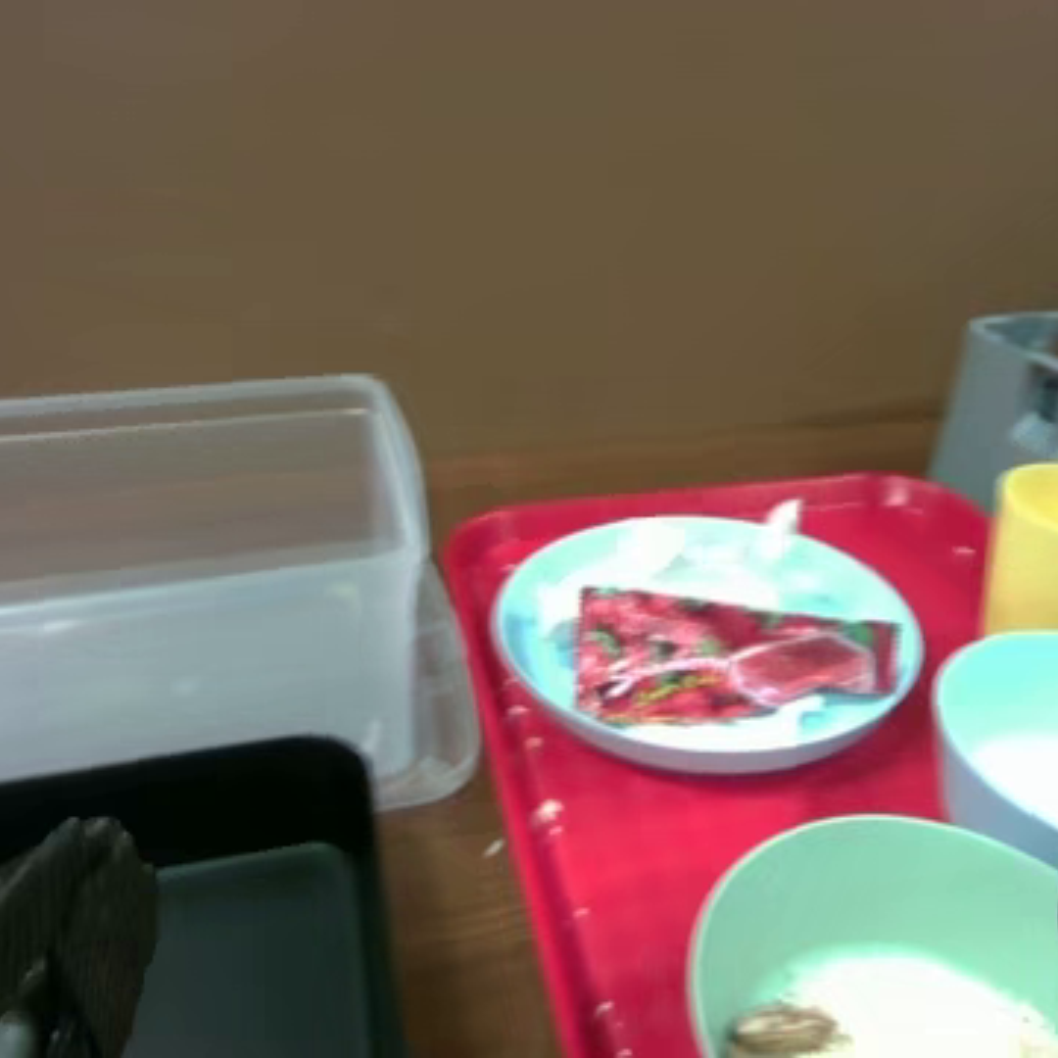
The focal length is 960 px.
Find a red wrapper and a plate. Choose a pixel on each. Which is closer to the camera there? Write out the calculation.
Red wrapper: pixel (683, 659), depth ≈ 38.0 cm
Plate: pixel (815, 583), depth ≈ 46.8 cm
Comparison: 38.0 < 46.8
Answer: red wrapper
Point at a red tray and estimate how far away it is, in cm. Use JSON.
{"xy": [630, 836], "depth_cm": 33.4}
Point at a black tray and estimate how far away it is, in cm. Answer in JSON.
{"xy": [245, 818], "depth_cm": 31.5}
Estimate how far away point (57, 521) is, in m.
0.420
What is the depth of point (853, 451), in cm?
65.1
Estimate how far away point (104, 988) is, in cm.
8.7
